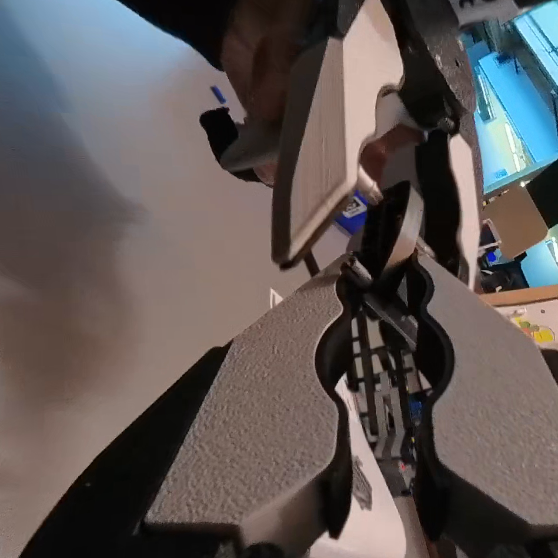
The surface at <0, 80> lies at roughly 250 millimetres from the camera.
Of the surface at <387, 337> and the surface at <307, 410>, the one farther from the camera is the surface at <387, 337>.
Relative to the camera, the surface at <252, 23> sits at a depth of 204 millimetres.
The camera sees the surface at <476, 14> at a depth of 201 millimetres.
Looking through the camera, the surface at <100, 163> is about 279 millimetres away.
